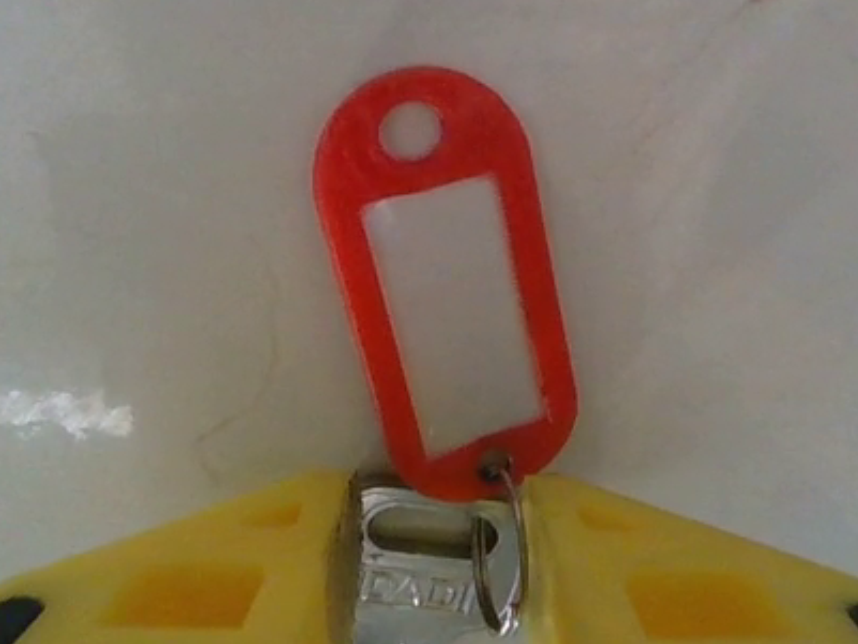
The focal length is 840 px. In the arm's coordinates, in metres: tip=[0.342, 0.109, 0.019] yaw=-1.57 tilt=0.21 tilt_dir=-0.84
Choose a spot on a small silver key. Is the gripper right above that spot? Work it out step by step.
Small silver key: pixel (418, 598)
Spot straight below the gripper: (438, 499)
Offset right in the picture ≈ -0.003 m
Offset up in the picture ≈ -0.014 m
Picture right, in the arm's axes = (cos(yaw), sin(yaw)) = (cos(-1.57), sin(-1.57)) = (0.001, -1.000)
Picture up, in the arm's axes = (-sin(yaw), cos(yaw)) = (1.000, 0.001)
Move = offset right · picture right + offset up · picture up = -0.003 · (0.001, -1.000) + (-0.014) · (1.000, 0.001) = (-0.014, 0.003) m
Target = tip + move = (0.342, 0.109) + (-0.014, 0.003) = (0.328, 0.112) m
Length of the move = √((-0.014)² + 0.003²) = 0.014 m
Lined up (within 0.02 m)? 0.014 < 0.02, so yes
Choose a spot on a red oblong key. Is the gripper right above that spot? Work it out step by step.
Red oblong key: pixel (484, 146)
Spot straight below the gripper: (438, 499)
Offset right in the picture ≈ 0.004 m
Offset up in the picture ≈ 0.041 m
Picture right, in the arm's axes = (cos(yaw), sin(yaw)) = (cos(-1.57), sin(-1.57)) = (0.001, -1.000)
Picture up, in the arm's axes = (-sin(yaw), cos(yaw)) = (1.000, 0.001)
Move = offset right · picture right + offset up · picture up = 0.004 · (0.001, -1.000) + 0.041 · (1.000, 0.001) = (0.041, -0.004) m
Target = tip + move = (0.342, 0.109) + (0.041, -0.004) = (0.383, 0.105) m
Length of the move = √(0.041² + (-0.004)²) = 0.041 m
Lined up (within 0.02 m)? 0.041 ≥ 0.02, so no
